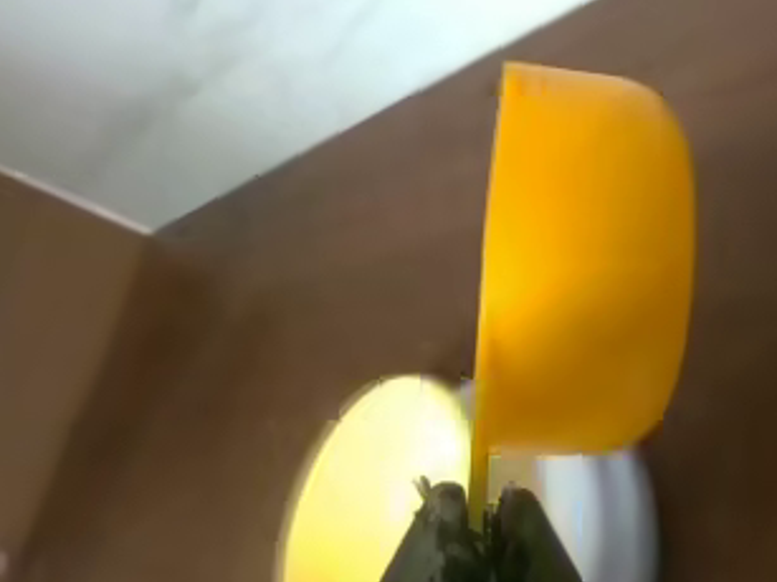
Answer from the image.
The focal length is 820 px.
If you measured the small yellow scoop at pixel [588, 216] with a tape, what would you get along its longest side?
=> about 4.9 centimeters
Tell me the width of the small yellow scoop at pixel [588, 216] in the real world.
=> about 2.6 centimeters
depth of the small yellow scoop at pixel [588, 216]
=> about 10.0 centimeters
